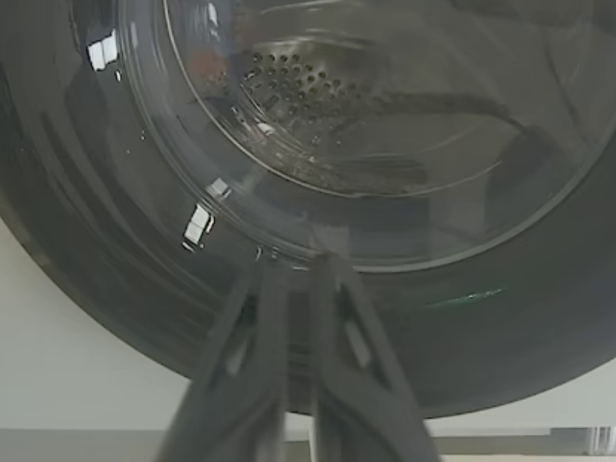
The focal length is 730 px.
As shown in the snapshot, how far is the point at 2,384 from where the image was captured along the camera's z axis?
0.55m

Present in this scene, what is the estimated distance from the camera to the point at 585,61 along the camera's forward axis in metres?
0.41

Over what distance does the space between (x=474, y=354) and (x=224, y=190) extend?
0.19m

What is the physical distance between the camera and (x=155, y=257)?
0.45 meters

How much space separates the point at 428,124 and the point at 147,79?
0.18 metres

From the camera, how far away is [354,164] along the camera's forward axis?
1.539 feet

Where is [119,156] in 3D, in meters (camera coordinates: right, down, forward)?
(-0.112, -0.044, 0.435)

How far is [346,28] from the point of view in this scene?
438mm

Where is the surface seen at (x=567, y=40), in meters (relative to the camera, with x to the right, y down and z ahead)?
(0.151, -0.110, 0.414)

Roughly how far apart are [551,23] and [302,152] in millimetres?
170

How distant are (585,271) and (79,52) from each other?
321mm

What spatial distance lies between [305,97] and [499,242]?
0.15 m

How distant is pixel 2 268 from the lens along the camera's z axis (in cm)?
50.3

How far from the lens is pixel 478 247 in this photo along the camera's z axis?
454 millimetres

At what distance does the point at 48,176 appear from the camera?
425 millimetres

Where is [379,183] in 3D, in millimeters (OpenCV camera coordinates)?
(46, -31, 469)

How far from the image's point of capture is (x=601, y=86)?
416 mm

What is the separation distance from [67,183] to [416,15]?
0.753ft
